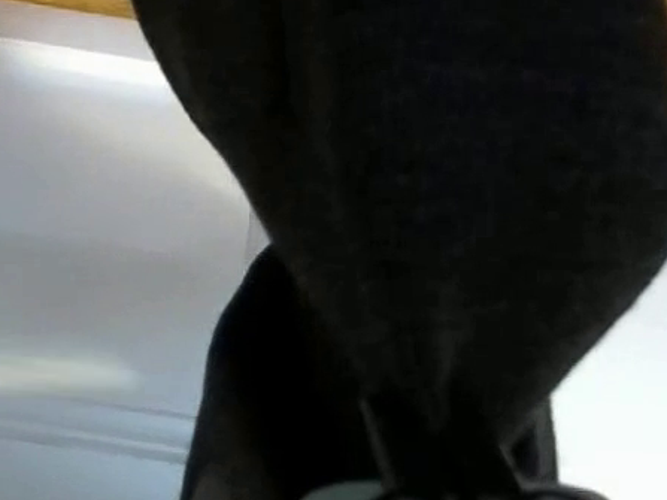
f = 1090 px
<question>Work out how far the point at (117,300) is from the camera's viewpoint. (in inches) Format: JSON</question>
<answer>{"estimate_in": 21.6}</answer>
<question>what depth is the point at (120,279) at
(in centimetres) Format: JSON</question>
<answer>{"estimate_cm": 57.5}</answer>
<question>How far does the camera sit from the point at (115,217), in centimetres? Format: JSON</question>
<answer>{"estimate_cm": 70.4}</answer>
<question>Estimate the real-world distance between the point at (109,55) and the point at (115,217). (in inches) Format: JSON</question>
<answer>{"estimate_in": 17.8}</answer>
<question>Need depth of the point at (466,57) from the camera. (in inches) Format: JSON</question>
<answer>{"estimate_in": 6.9}</answer>
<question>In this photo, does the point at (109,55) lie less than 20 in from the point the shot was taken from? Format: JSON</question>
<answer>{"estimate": false}</answer>
